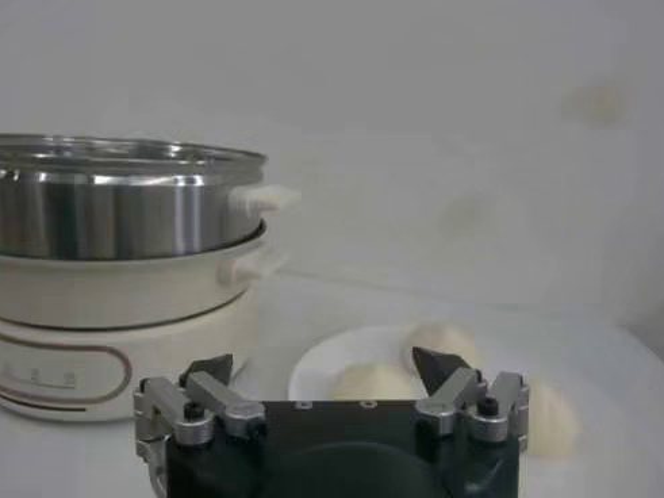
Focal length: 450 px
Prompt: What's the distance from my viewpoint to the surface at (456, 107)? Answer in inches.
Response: 26.2 inches

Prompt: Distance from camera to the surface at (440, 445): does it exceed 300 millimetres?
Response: no

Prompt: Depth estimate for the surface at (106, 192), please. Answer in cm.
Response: 30.1 centimetres

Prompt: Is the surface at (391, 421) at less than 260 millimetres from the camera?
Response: yes

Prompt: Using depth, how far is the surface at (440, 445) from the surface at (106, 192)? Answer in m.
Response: 0.268 metres

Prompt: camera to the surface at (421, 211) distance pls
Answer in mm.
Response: 710 millimetres

